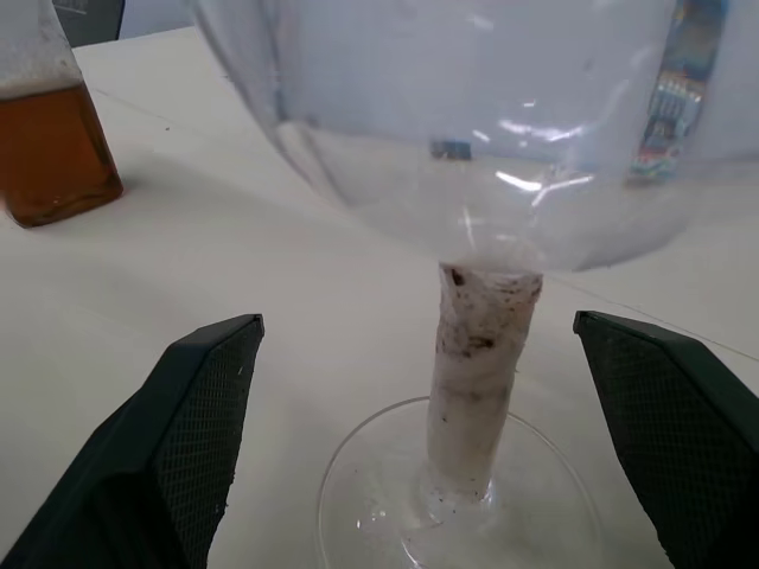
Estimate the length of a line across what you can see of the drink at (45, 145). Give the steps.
True span ≈ 6.0 cm
Endpoints: (28, 96), (70, 216)
Span in pixels = √((70 - 28)² + (216 - 96)²) = 127 px
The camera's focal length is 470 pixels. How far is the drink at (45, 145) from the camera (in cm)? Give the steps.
Distance = focal length × true span / span in pixels = 470 × 6.0 / 127 = 22.2 cm
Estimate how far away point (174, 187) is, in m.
0.271
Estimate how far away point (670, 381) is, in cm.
7.0
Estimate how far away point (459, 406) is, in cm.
9.3
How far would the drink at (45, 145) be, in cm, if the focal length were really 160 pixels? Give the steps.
Distance = focal length × true span / span in pixels = 160 × 6.0 / 127 = 7.6 cm
